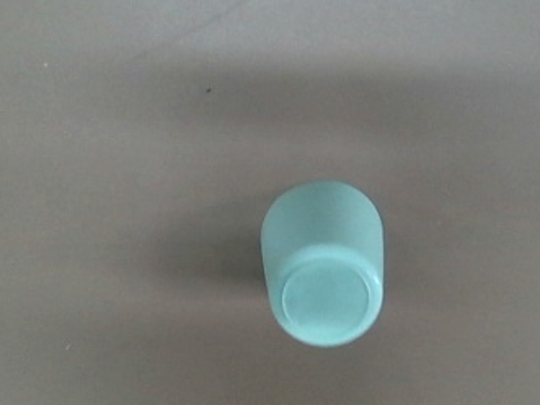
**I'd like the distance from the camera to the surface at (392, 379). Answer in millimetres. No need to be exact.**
416 millimeters.

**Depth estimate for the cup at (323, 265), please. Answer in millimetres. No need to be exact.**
298 millimeters.

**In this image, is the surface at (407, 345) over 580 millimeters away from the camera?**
No.

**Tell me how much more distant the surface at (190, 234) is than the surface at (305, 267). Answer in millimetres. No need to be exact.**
93 millimeters.

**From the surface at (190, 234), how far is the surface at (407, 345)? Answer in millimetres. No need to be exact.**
158 millimeters.

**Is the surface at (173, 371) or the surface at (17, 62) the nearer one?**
The surface at (17, 62).

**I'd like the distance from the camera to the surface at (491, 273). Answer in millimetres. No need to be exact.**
389 millimeters.

